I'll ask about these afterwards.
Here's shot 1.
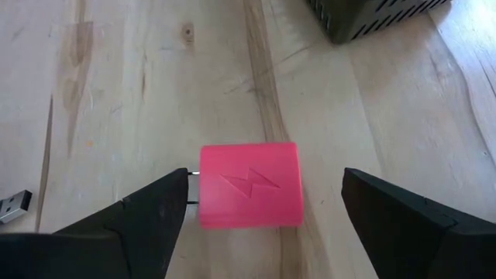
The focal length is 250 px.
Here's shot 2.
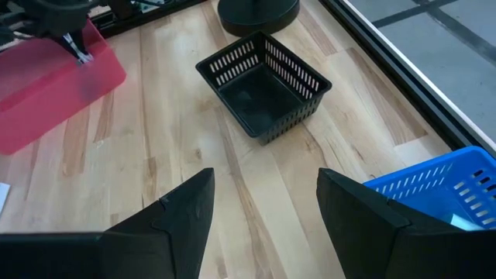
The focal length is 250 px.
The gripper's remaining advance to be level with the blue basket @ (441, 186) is 5 in.
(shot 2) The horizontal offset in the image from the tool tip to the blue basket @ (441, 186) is 7 in to the right.
